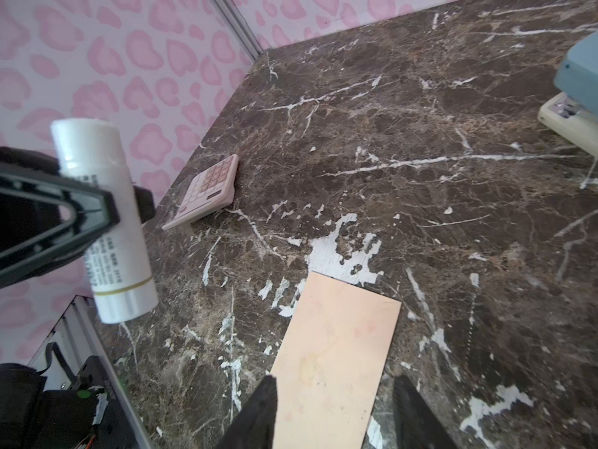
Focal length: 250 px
Prompt: is the white glue stick at (x=127, y=251) close enough for the fingertips if they can only reach 20 centimetres? Format: JSON
Response: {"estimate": true}

Prompt: To reach the pink calculator at (x=205, y=190), which is stationary, would the white glue stick at (x=127, y=251) move closer to the camera or farther from the camera? Format: JSON
Response: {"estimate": "farther"}

Prompt: Lateral avoidance of the pink calculator at (x=205, y=190): which direction should the gripper move? Format: JSON
Response: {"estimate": "right"}

